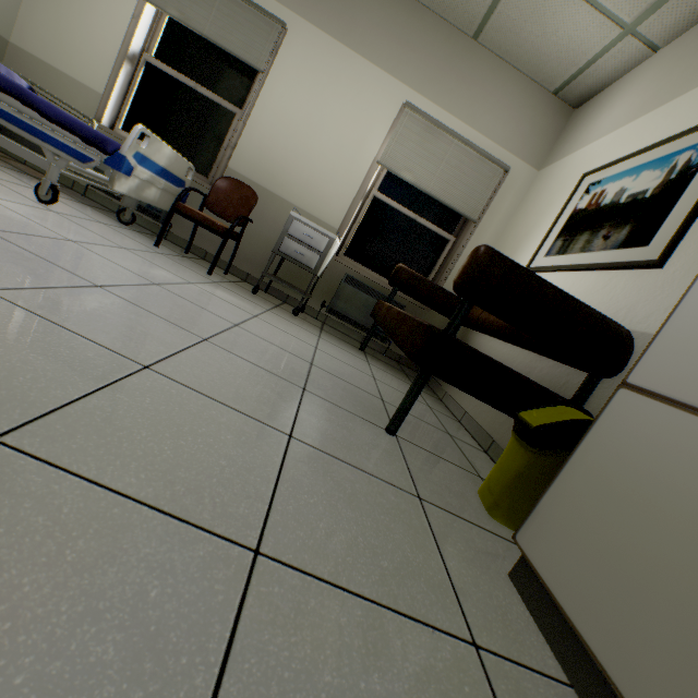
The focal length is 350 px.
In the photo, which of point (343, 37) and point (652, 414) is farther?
point (343, 37)

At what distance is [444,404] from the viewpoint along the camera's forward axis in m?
3.17

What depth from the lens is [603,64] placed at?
10.2ft

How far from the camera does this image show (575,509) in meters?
0.89

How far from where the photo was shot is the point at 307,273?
3.97m

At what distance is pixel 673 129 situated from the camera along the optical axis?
2166mm

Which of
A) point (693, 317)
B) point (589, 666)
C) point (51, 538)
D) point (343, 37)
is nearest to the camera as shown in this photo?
point (51, 538)

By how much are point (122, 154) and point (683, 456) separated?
10.2ft

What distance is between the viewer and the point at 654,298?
1.70 meters

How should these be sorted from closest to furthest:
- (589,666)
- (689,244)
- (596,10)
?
(589,666) → (689,244) → (596,10)

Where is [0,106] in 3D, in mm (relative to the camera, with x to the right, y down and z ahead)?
(-2227, -1551, 2230)

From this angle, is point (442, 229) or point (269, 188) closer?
point (269, 188)

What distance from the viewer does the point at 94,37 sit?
3.46m

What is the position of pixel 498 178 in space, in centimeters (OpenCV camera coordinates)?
(164, -186, 381)

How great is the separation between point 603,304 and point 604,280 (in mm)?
188

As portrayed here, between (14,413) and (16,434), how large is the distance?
7 cm

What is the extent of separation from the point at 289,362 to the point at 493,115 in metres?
3.65

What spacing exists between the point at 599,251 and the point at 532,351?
78cm

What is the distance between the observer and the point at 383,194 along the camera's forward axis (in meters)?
4.00

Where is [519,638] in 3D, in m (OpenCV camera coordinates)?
(0.40, 0.68, 0.82)

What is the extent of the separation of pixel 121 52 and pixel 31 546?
475 cm

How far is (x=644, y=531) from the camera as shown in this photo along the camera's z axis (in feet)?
2.38

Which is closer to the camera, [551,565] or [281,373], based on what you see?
[551,565]
